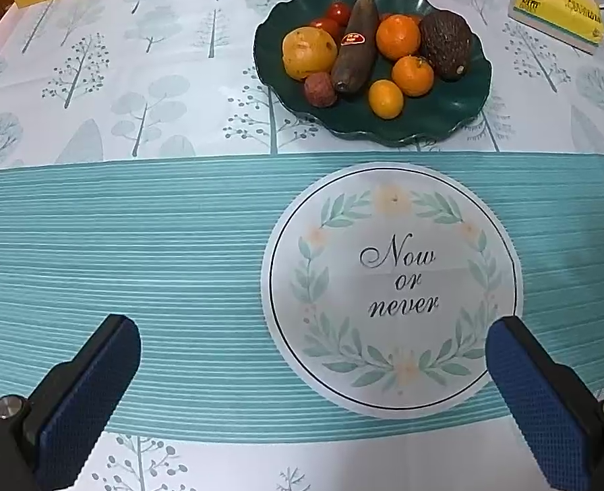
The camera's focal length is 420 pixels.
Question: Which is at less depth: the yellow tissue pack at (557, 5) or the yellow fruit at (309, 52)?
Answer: The yellow fruit

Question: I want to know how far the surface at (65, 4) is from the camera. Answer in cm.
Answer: ~46.6 cm

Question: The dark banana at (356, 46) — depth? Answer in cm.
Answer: ~35.2 cm

